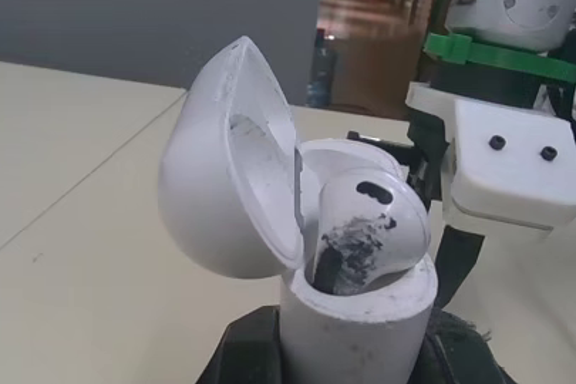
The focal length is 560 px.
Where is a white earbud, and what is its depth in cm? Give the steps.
Location: (374, 228)
Edges: (369, 285), (379, 170)
Apparent size = √((379 - 369)² + (285 - 170)²) = 115 px
Actual size ≈ 1.5 cm
Distance = focal length · actual size / apparent size = 560 · 1.5 / 115 = 7.3 cm
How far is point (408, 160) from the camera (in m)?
0.273
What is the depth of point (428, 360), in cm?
7.3
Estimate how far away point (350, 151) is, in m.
0.077
